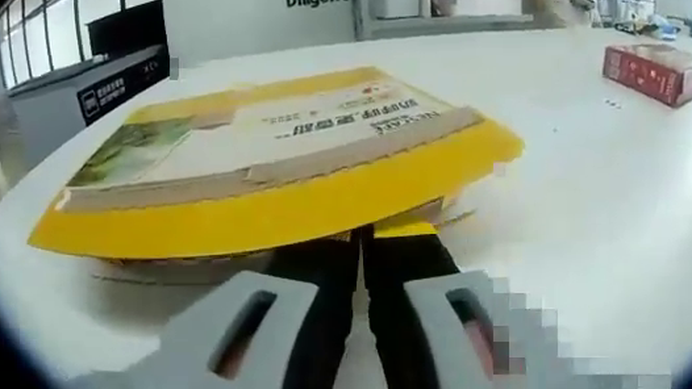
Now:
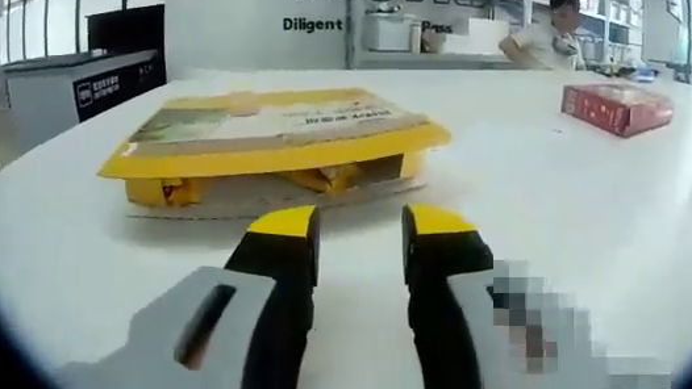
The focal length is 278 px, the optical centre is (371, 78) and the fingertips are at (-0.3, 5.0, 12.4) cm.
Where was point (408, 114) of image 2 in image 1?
[448, 108]
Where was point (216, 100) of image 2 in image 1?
[186, 105]
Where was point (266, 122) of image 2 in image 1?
[240, 138]
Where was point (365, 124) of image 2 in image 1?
[384, 130]
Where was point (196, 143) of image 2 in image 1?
[132, 191]
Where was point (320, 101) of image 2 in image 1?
[318, 91]
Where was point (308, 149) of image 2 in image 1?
[290, 193]
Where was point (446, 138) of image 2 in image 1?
[517, 150]
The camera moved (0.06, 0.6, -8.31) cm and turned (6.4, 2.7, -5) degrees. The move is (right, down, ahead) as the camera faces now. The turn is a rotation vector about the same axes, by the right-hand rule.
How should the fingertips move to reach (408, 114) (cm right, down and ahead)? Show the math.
Match in image 1: (448, 108)
Lens distortion: small
With the camera's turn undone = (448, 108) rotated by (-6.4, -2.7, 5) degrees = (431, 145)
Disparity in y = 145 - 114 = 31 px
Pixels from centre = 145 - 78 = 67 px
Depth = (focal length * move down - pixels from centre * move ahead) / disparity = (278 * 0.6 - 67 * (-8.31)) / 31 = (166.8 - (-556.77)) / 31 = 723.57 / 31 = 23.3 cm
Right of the camera = (x - centre x) * depth / focal length = (408 - 371) * 23.3 / 278 = 3.1 cm
Down from the camera = (y - centre y) * depth / focal length = (114 - 78) * 23.3 / 278 = 3.0 cm
Offset = (right, down, depth) - fingertips = (3.1, 3.0, 23.3) - (-0.3, 5.0, 12.4) = (3.4, -2.0, 10.9) cm
Would closing now pinch that exact spot? no
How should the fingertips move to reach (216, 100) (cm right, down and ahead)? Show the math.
Match in image 1: (186, 105)
Lens distortion: too large to triangulate
Depth ≈ 27.4 cm
Right of the camera ≈ -17.3 cm
Down from the camera ≈ 2.4 cm
Offset = (right, down, depth) - fingertips = (-17.3, 2.4, 27.4) - (-0.3, 5.0, 12.4) = (-17.0, -2.6, 15.0) cm
Would closing now pinch that exact spot? no
